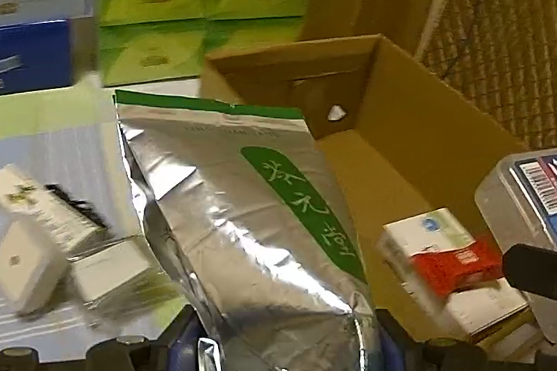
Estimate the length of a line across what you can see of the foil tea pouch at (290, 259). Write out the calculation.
Real span ~ 4.9 cm
Opposite edges: (180, 287), (355, 243)
Span in the image = sqrt((355 - 180)**2 + (287 - 243)**2) = 180 px
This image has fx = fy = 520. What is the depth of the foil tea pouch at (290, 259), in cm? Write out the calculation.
Distance = focal length * real span / span in the image = 520 * 4.9 / 180 = 14.2 cm
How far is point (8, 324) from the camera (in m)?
0.355
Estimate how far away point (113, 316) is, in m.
0.383
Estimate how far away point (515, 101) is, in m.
0.859
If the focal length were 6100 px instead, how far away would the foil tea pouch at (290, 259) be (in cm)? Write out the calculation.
Distance = focal length * real span / span in the image = 6100 * 4.9 / 180 = 166.1 cm
